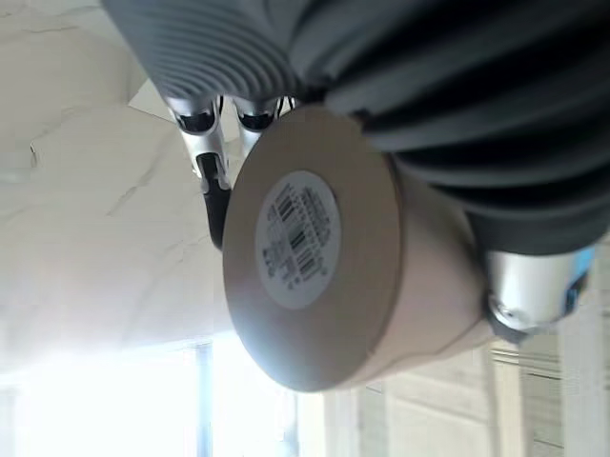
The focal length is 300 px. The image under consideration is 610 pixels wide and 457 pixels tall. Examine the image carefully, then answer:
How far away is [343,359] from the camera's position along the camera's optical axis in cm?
7.3

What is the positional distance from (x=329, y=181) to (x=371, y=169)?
0.013m

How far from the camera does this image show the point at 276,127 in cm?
9.6

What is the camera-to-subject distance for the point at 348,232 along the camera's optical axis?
75 millimetres

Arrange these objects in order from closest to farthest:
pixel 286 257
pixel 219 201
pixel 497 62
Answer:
pixel 497 62 → pixel 286 257 → pixel 219 201

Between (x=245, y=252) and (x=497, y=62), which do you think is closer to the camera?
(x=497, y=62)

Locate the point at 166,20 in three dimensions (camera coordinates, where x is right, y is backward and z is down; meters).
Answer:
(-0.032, -0.066, -0.051)

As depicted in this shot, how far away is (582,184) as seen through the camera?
5.1cm

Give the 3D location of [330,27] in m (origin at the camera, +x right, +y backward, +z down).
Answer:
(0.003, -0.047, -0.035)

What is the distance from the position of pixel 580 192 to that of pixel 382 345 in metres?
0.048

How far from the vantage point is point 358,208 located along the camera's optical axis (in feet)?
0.240

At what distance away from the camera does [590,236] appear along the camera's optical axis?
0.062 meters

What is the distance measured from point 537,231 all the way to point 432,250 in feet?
0.071

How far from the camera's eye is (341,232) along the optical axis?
0.077 metres

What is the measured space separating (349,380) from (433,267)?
0.113ft

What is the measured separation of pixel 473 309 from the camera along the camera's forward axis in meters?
0.081

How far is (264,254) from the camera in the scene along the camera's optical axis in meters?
0.099

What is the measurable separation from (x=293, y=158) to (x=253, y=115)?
0.114 feet

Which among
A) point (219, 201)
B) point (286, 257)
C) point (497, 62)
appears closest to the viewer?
point (497, 62)

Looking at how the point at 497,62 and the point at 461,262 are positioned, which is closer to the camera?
the point at 497,62

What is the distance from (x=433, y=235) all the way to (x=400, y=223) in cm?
1.1

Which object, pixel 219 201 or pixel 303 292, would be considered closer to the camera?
pixel 303 292

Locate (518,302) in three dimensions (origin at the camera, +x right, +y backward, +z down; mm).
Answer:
(55, -77, 15)
